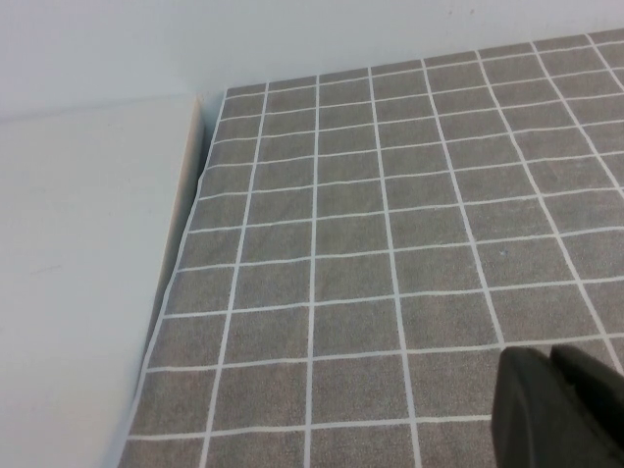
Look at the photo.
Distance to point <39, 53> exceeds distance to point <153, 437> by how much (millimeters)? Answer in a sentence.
Point <39, 53> is 276 millimeters farther back.
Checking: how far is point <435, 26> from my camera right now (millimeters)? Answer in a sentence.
The camera is 578 millimeters from point <435, 26>.
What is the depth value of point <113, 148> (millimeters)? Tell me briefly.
Somewhere near 551 millimeters.
